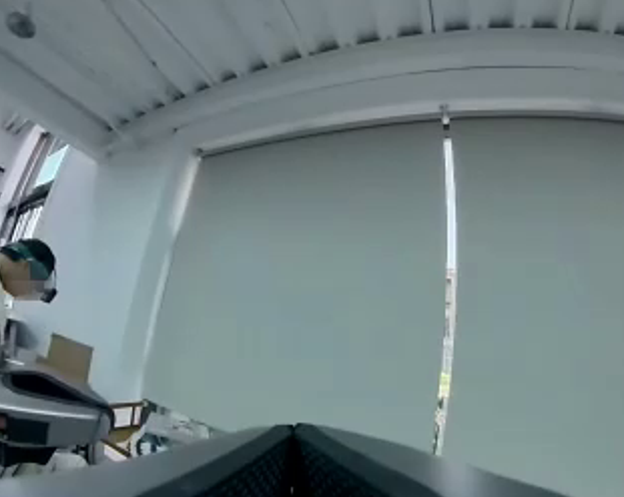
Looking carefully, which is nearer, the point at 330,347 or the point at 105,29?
the point at 330,347

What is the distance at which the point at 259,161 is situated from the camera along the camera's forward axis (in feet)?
6.44

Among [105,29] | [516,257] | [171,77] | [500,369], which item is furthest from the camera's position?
[171,77]

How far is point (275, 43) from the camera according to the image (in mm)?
1678

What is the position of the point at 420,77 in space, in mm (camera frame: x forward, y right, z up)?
(1516, 588, 939)

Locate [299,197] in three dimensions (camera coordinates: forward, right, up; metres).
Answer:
(1.733, -0.068, 0.295)

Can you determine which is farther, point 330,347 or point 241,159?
point 241,159

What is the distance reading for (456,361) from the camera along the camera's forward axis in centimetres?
114.4

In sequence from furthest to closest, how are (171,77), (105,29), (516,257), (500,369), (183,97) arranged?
1. (183,97)
2. (171,77)
3. (105,29)
4. (516,257)
5. (500,369)

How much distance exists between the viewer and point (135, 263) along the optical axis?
1819 mm

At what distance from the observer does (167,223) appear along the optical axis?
1996 mm

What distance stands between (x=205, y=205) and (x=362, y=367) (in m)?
1.48

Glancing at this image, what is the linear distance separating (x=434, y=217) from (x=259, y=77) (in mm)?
1394

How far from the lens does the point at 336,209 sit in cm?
161.4

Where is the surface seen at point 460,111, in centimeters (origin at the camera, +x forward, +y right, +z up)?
(151.5, 80.5, 75.8)

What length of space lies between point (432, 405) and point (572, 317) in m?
0.70

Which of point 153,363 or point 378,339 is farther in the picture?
point 153,363

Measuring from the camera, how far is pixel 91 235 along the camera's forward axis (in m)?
2.18

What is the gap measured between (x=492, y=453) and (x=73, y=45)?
332.0 cm

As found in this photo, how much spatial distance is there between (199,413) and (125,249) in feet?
4.06

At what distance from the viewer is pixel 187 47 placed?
5.569 ft

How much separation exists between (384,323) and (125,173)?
2347 millimetres

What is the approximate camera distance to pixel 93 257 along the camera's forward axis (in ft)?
6.76
